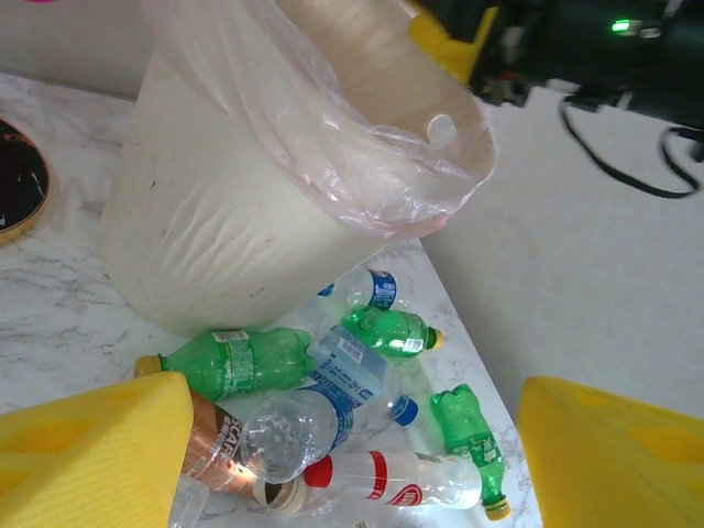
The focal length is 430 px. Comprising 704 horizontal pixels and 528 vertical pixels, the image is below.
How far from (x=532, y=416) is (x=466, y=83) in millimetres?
268

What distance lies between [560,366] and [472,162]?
51.5 centimetres

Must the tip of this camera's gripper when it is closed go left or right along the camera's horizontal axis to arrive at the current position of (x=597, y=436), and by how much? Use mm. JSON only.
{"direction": "right", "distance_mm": 38}

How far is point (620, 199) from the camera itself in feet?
2.067

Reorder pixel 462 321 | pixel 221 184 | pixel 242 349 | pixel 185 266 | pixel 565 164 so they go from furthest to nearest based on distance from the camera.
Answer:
pixel 462 321, pixel 565 164, pixel 242 349, pixel 185 266, pixel 221 184

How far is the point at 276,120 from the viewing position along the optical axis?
21.9 centimetres

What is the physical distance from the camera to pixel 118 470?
69 millimetres

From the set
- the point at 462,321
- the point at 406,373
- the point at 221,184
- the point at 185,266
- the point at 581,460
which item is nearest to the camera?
the point at 581,460

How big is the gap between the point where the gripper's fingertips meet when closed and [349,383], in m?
0.383

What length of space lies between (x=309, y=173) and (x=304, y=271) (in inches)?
4.31

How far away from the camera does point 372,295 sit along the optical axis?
553mm

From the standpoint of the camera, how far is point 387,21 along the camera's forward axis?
0.410 m

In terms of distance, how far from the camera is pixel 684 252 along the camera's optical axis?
22.85 inches

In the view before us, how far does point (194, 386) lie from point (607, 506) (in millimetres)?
354

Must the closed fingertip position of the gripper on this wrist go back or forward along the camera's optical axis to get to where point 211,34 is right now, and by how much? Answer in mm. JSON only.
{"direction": "forward", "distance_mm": 115}

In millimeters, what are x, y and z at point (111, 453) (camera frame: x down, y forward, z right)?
(30, 67, -37)

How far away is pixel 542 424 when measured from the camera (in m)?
0.084

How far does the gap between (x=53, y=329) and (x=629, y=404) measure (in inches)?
15.99

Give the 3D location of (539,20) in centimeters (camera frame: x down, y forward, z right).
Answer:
(-12.6, 22.2, 9.8)

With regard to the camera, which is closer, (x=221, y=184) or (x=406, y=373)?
(x=221, y=184)

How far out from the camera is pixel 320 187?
245 mm

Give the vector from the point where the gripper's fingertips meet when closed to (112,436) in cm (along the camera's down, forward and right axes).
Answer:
(-0.2, -2.8, -3.8)

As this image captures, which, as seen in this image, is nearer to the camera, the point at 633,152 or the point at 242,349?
the point at 242,349

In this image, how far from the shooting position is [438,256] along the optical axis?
851 mm

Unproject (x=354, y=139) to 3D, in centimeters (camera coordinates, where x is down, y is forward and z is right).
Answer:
(-6.2, 21.6, 0.2)

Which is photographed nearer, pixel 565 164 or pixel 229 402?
pixel 229 402
